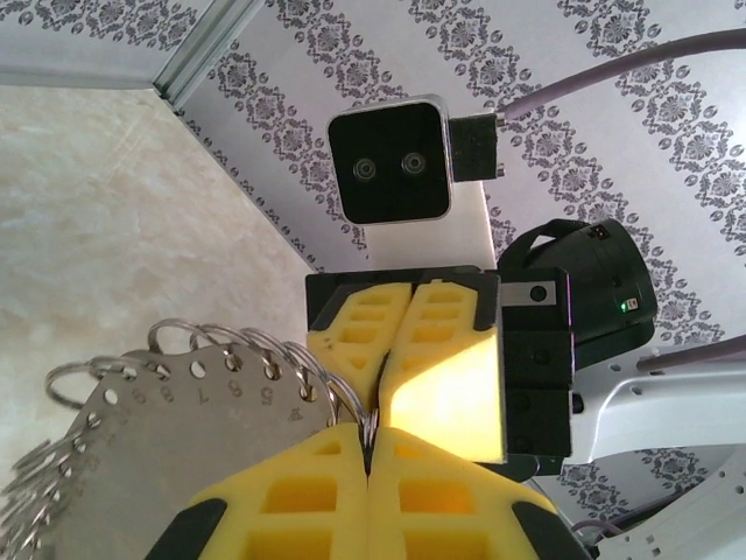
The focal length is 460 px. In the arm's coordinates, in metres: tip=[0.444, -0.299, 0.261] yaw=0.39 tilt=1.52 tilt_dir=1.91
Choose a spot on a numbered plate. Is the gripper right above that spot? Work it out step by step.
Numbered plate: at (169, 438)
Going straight down, the gripper lands: below the image
Gap right in the image ≈ -0.025 m
Gap up in the image ≈ 0.016 m
Image right, in the arm's axes = (cos(yaw), sin(yaw)) = (cos(0.39), sin(0.39)) = (0.925, 0.380)
Image up, in the arm's axes = (-sin(yaw), cos(yaw)) = (-0.380, 0.925)
Move = gap right × image right + gap up × image up = -0.025 × (0.925, 0.380) + 0.016 × (-0.380, 0.925) = (-0.029, 0.005) m
Target = tip + move = (0.444, -0.299) + (-0.029, 0.005) = (0.415, -0.294) m
Length of the move = √((-0.029)² + 0.005²) = 0.029 m
Lined up (within 0.02 m)? 0.029 ≥ 0.02, so no
